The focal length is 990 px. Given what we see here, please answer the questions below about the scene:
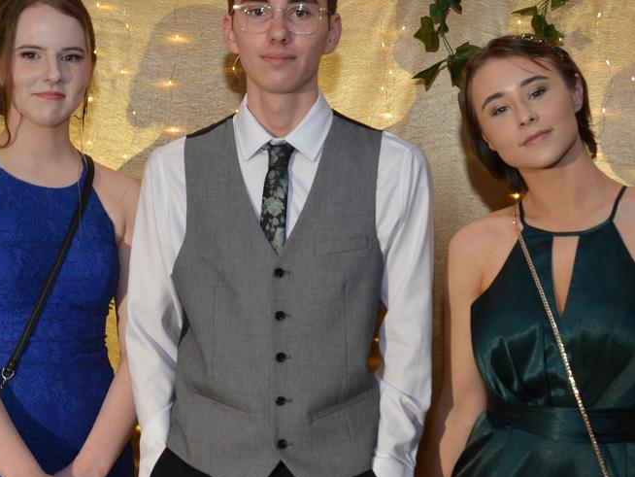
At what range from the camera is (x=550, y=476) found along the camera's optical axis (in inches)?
80.1

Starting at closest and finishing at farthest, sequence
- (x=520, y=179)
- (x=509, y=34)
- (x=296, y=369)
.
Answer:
(x=296, y=369) < (x=520, y=179) < (x=509, y=34)

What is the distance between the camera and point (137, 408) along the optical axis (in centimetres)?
208

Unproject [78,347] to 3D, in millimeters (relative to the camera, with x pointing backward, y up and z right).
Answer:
(-2266, -251, -551)

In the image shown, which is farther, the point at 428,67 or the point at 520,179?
the point at 428,67

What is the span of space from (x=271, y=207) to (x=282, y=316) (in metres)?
0.23

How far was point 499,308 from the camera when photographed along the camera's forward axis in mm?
2139

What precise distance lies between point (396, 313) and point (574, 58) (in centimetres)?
139

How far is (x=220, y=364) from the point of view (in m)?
1.95

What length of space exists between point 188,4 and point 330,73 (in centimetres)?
49

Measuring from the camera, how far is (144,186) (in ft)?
6.96

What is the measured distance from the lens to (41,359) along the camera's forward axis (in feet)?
7.26

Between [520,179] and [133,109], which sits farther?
[133,109]

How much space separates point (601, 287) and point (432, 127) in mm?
1126

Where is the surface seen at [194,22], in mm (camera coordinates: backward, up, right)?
(-3115, 673, -384)

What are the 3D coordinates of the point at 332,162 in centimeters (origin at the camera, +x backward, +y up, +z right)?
(-203, 16, 3)

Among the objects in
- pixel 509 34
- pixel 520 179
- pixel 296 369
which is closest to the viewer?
pixel 296 369

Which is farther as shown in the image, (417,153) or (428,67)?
(428,67)

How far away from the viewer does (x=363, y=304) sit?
198cm

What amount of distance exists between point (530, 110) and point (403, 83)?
953 mm

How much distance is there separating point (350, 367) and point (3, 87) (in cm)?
106

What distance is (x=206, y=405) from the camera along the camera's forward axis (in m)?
1.96

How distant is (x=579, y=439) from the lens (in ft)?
6.65
